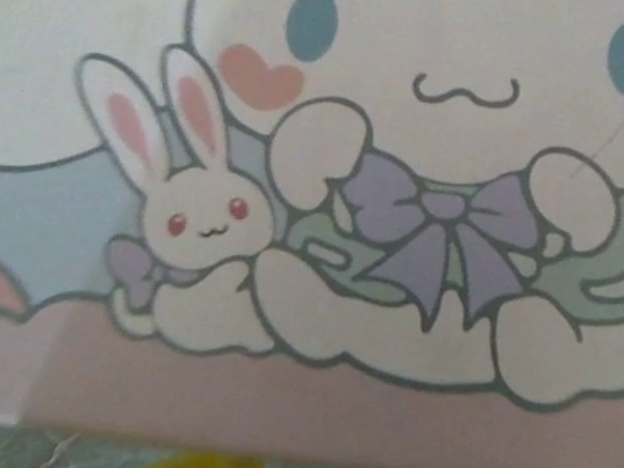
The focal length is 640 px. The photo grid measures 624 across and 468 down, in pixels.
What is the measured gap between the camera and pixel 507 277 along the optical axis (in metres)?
0.056

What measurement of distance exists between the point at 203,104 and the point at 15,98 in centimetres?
1.9

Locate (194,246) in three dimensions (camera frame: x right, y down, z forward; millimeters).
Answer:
(-11, 1, 62)

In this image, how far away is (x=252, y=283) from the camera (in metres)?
0.061

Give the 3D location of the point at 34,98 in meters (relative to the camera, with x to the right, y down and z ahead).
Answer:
(-0.027, -0.013, 0.064)

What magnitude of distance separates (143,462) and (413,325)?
0.342 ft

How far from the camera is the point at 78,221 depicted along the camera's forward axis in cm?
6.4

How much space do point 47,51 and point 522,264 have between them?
4.9 centimetres

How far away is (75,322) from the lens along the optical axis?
0.065 m

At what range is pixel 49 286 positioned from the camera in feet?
0.215

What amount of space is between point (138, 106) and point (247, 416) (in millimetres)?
31

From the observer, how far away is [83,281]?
6.5 centimetres

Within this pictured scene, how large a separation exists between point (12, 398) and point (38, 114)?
28 millimetres

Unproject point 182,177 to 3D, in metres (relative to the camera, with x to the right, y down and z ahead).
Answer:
(-0.012, -0.005, 0.062)

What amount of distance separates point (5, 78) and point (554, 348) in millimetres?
58

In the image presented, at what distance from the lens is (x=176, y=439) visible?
63mm

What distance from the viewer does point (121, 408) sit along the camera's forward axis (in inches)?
2.53

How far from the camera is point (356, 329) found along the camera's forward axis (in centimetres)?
5.9
